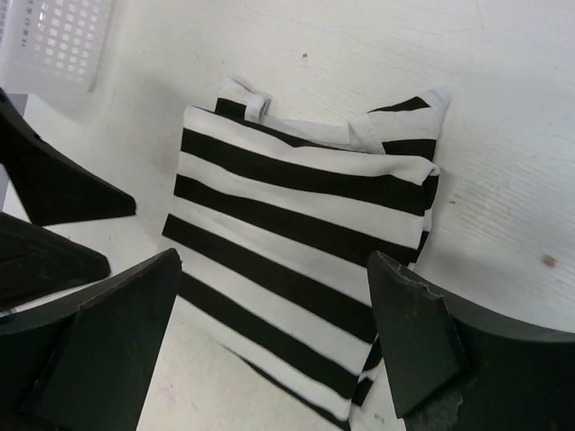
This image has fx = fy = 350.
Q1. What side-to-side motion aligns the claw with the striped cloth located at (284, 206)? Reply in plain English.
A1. Approximately 3 millimeters right.

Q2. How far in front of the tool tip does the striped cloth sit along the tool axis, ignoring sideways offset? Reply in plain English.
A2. I'd say 81 millimeters.

